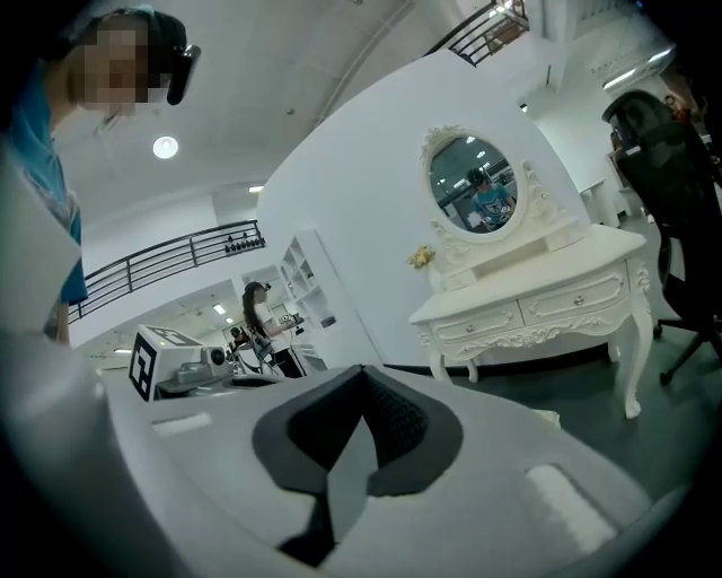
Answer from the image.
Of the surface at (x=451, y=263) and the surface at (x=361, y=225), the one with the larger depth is the surface at (x=361, y=225).
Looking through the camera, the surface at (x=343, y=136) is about 1.2 m away.
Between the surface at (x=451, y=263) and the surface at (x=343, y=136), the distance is 1.3 m.
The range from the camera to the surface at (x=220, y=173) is 3.1 m.
